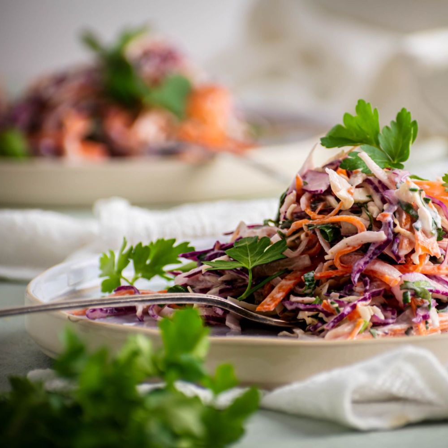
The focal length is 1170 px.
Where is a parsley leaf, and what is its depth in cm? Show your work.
Location: (373, 138)
Edges: (322, 138), (415, 139)
Span in pixels = sqrt((415 - 322)^2 + (139 - 138)^2) = 93 px
True span: about 3.9 cm
Distance = focal length * true span / span in pixels = 1170 * 3.9 / 93 = 49.1 cm
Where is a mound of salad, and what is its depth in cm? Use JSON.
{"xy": [354, 251], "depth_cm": 47.6}
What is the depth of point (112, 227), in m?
0.631
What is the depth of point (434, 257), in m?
0.485
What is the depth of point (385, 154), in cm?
49.9
